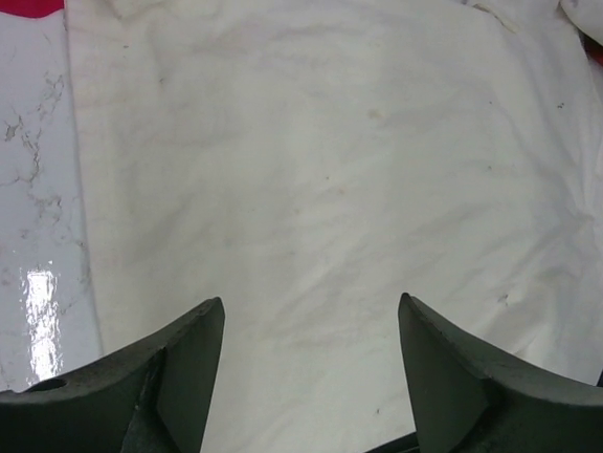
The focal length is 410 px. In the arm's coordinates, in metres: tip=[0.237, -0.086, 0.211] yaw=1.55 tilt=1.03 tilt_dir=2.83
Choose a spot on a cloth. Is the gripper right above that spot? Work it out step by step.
Cloth: pixel (306, 162)
Spot straight below the gripper: (203, 296)
Gap right in the image ≈ 0.090 m
Gap up in the image ≈ 0.121 m
Image right, in the arm's axes = (cos(yaw), sin(yaw)) = (cos(1.55), sin(1.55)) = (0.021, 1.000)
Image up, in the arm's axes = (-sin(yaw), cos(yaw)) = (-1.000, 0.021)
Move = gap right × image right + gap up × image up = 0.090 × (0.021, 1.000) + 0.121 × (-1.000, 0.021) = (-0.119, 0.093) m
Target = tip + move = (0.237, -0.086) + (-0.119, 0.093) = (0.118, 0.007) m
Length of the move = √((-0.119)² + 0.093²) = 0.151 m
Lined up (within 0.02 m)? 0.151 ≥ 0.02, so no
